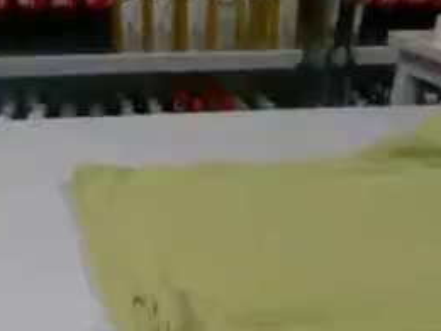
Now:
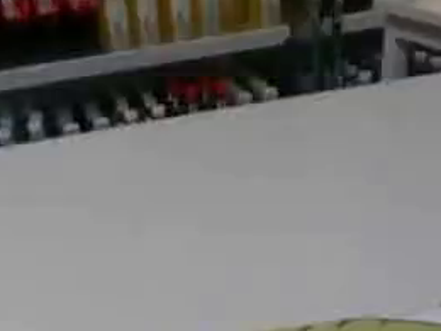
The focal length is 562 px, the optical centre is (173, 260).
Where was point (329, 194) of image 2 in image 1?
[320, 205]
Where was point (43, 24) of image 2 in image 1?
[57, 16]
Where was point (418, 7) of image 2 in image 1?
[433, 46]
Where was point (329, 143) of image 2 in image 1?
[327, 157]
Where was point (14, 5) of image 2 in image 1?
out of view
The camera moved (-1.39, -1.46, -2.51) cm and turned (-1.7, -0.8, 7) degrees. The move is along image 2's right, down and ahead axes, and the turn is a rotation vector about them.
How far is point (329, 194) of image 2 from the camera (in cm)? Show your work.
Same point in image 1: (320, 205)
Lens distortion: small
With the camera's turn undone = (320, 205) rotated by (1.7, 0.8, -7) degrees = (320, 170)
Disparity in y = 170 - 194 = -24 px
Pixels from centre = 170 - 260 = -90 px
Depth = (focal length · move down - pixels from centre · move ahead) / disparity = (562 · (-1.46) - (-90) · (-2.51)) / (-24) = (-820.52 - 225.9) / (-24) = -1046.42 / (-24) = 43.6 cm
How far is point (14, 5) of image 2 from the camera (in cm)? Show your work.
Same point in image 1: out of view, so can't triangulate
Estimated depth ≈ 117.0 cm
